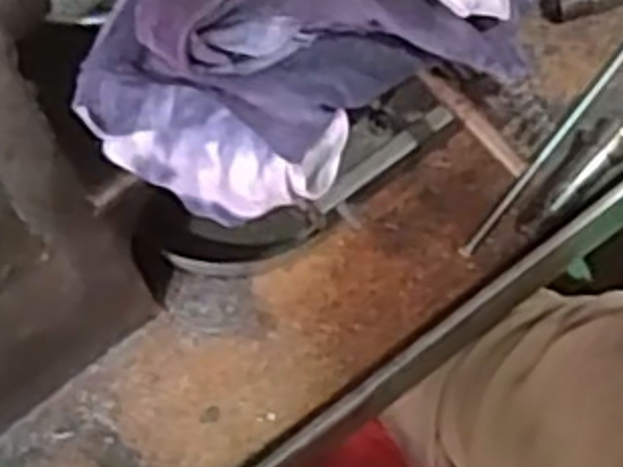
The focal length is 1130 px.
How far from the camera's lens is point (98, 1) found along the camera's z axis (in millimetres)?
447

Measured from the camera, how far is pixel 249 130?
37.4 centimetres

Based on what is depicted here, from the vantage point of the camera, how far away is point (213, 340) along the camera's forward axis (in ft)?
1.882

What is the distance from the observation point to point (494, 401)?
610 millimetres

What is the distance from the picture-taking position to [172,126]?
38.4cm

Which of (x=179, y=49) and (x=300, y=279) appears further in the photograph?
(x=300, y=279)

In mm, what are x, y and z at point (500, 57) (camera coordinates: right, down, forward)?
(65, -60, 391)

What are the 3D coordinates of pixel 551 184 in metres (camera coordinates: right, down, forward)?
(0.124, -0.025, 0.588)

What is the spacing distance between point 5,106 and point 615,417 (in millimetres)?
299

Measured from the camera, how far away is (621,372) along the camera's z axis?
519 millimetres

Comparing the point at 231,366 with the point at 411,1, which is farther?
the point at 231,366

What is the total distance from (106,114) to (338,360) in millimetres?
223

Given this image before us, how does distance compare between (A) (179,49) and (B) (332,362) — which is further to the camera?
(B) (332,362)

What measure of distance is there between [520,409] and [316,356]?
0.112 m

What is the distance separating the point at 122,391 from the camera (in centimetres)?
56.8

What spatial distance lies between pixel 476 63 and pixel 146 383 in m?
0.264

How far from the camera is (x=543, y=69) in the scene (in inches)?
24.79

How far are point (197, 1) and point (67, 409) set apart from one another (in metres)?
0.284

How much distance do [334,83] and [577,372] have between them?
0.801ft

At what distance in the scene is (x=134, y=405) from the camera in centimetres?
56.5

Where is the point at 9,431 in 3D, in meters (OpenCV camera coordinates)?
(-0.151, 0.099, 0.561)
